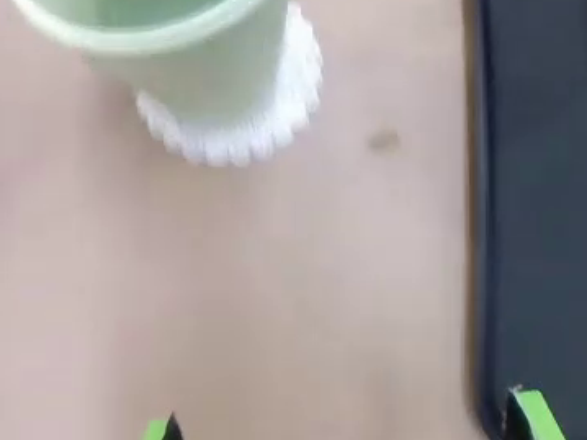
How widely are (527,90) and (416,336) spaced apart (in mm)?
142

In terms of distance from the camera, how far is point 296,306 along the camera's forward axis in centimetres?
28.7

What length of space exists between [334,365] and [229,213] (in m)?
0.090

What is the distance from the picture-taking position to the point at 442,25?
0.978 feet

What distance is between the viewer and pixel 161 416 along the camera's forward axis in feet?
0.925

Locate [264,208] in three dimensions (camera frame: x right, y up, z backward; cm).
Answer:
(-1.4, 0.6, -28.9)

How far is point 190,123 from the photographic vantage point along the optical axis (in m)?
0.267

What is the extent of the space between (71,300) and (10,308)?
35mm

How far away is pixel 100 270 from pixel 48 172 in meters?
0.057

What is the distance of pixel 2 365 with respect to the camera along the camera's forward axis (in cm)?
28.0

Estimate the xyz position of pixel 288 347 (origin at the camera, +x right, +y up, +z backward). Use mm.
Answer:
(-3, -62, -285)

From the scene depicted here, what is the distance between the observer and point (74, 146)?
28.9cm

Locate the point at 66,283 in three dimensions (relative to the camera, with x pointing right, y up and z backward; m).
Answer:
(-0.115, -0.032, -0.284)

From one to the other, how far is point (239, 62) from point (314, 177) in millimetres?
118

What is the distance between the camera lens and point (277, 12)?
0.165 meters

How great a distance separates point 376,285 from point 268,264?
54mm

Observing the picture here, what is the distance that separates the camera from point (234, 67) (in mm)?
181

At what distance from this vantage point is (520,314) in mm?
286
